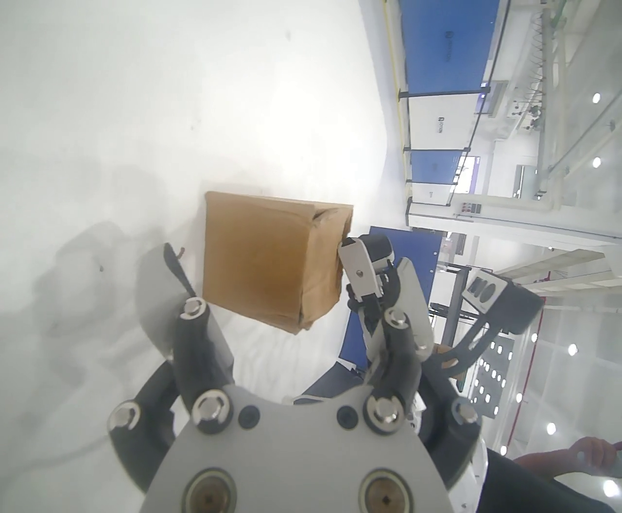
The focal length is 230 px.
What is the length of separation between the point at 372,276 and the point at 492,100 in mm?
7038

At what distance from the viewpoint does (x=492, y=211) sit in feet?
17.362

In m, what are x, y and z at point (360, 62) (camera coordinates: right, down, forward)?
(0.092, -0.304, 0.353)

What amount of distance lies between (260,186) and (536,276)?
8.672 m

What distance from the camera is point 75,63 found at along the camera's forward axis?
0.278 feet

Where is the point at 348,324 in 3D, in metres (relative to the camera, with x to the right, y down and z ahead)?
(0.122, 0.182, 0.618)

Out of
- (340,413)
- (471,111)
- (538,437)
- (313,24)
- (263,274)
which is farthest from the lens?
(538,437)

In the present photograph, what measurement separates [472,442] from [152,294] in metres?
0.120

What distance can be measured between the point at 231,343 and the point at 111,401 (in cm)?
9.7

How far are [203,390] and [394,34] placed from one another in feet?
12.701

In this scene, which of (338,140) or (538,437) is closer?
(338,140)

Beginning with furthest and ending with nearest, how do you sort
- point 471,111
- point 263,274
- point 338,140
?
point 471,111 → point 338,140 → point 263,274

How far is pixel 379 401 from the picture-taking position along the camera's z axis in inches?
2.43

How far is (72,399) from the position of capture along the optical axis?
10.7 cm

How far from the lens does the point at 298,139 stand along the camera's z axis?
0.794 ft

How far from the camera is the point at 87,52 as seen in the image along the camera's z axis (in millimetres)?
87

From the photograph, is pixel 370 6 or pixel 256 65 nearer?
pixel 256 65

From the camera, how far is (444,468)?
0.061m

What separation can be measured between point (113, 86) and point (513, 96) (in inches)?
285.22

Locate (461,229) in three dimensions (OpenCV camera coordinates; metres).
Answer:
(4.007, -0.681, 5.734)

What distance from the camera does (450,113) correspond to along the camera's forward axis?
11.208ft

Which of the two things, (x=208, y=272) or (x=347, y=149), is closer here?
(x=208, y=272)

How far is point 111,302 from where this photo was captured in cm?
11.8
